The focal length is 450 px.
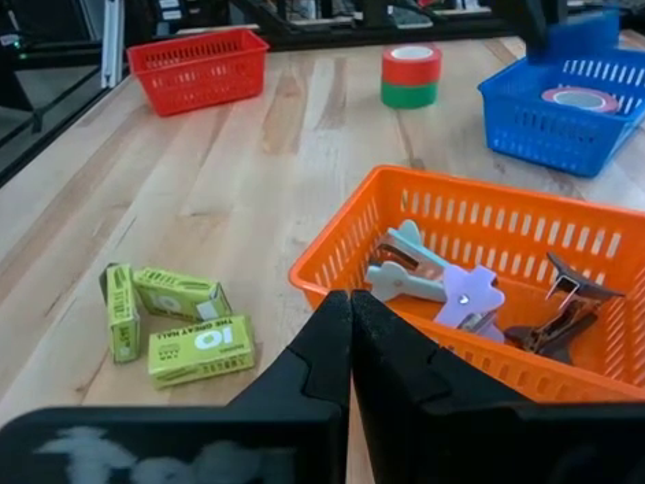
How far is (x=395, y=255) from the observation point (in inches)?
10.26

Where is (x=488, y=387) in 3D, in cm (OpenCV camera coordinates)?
(2.4, 2.1, 6.4)

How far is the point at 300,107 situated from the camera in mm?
499

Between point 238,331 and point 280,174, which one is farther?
point 280,174

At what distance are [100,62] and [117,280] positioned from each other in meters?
0.58

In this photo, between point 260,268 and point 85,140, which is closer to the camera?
point 260,268

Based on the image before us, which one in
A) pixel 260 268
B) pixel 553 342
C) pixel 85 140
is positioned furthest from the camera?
pixel 85 140

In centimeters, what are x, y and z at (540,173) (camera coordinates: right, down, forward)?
(17.5, -5.5, 35.9)

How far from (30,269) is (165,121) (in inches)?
9.74

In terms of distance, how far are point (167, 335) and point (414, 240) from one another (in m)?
0.15

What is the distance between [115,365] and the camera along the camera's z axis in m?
0.24

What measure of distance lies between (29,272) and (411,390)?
0.33 m

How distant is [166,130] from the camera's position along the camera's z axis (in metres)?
0.48

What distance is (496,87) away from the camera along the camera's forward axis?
37.0 centimetres

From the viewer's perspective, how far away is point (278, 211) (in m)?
0.34

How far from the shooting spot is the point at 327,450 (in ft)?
0.11

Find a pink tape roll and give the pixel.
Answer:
[578,100]

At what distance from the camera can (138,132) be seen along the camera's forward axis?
18.98 inches
